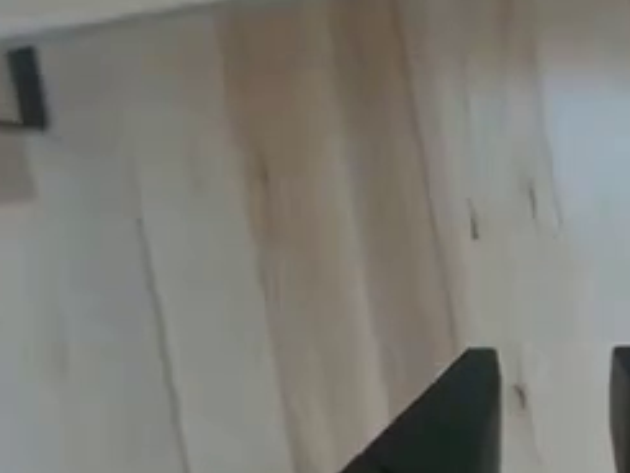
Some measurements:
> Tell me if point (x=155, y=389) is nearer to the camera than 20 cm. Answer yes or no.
no
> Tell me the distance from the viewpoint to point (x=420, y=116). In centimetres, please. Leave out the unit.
34.7
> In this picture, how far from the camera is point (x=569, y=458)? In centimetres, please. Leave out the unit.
34.8
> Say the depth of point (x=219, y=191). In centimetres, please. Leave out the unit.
36.1
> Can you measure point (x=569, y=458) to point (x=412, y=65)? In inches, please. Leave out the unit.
7.1
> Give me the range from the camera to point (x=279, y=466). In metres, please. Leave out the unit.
0.366
